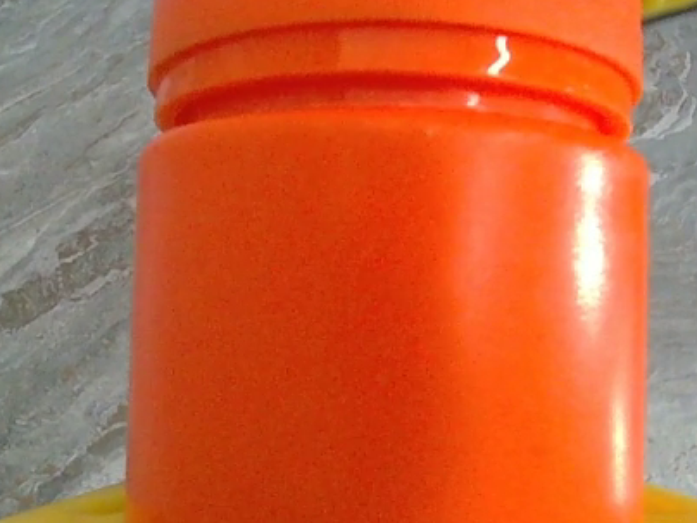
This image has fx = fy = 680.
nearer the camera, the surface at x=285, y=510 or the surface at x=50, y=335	The surface at x=285, y=510.
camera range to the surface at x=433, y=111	5.0 centimeters.
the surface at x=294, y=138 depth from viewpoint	4.9 centimeters.
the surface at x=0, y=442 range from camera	31.5 centimeters.
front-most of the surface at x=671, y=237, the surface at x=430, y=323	The surface at x=430, y=323.
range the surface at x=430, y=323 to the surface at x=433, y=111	1.6 centimeters.
